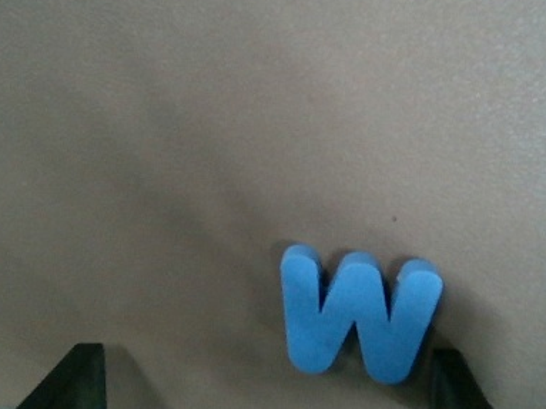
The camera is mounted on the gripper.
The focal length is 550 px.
(1) I'd like the distance from the camera to the spot at pixel (x=33, y=382).
[A] 95 mm
[B] 56 mm
[C] 161 mm
Solution: C
(2) Checking: how far is the spot at pixel (x=385, y=225) from my camera right now?
[A] 23 mm
[B] 41 mm
[C] 134 mm
[D] 74 mm
Solution: C
(3) In this image, is the spot at pixel (x=513, y=376) over 100 mm away from the camera?
[A] No
[B] Yes
Solution: B
(4) What's the range from the camera to the spot at pixel (x=184, y=3)?
[A] 181 mm
[B] 262 mm
[C] 125 mm
Solution: C
(5) Give the 3D distance separating the spot at pixel (x=56, y=399) and the spot at pixel (x=531, y=291).
[A] 187 mm
[B] 113 mm
Solution: B
